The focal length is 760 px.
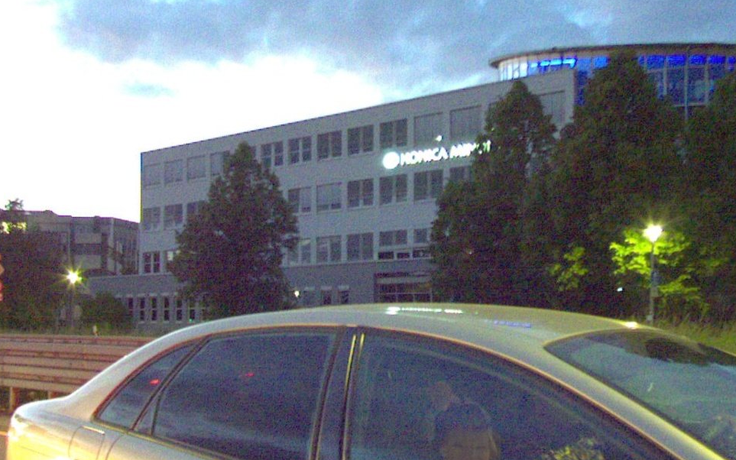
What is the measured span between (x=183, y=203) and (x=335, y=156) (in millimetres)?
14979

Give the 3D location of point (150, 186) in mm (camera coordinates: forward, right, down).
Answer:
(64558, -18719, -3653)

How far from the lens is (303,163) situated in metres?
63.5

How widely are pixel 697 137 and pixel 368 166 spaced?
24460mm

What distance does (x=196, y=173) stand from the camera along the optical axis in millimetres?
61824

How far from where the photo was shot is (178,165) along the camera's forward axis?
6296 cm

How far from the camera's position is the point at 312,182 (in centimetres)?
5565

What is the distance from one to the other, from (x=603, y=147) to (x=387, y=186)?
78.3 feet

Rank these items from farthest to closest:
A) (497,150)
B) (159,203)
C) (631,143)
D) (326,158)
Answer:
(159,203)
(326,158)
(497,150)
(631,143)

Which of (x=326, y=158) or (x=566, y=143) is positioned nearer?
(x=566, y=143)

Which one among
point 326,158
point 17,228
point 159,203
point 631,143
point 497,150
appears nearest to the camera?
point 631,143

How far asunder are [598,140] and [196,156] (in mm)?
38793

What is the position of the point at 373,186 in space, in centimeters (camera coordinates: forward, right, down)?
(5300, 27, -286)

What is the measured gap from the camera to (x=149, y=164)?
6468cm

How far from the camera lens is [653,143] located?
1173 inches

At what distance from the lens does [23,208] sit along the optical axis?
5106 centimetres

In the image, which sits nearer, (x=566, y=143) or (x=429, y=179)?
(x=566, y=143)

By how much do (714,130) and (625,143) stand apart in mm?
5389

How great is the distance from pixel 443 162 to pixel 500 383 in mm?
48007

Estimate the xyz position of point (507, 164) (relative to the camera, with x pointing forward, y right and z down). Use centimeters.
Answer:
(3534, 615, -276)

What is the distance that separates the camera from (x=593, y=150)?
30.3 meters

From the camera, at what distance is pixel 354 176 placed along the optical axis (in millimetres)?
53829

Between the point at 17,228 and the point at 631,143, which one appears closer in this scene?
the point at 631,143
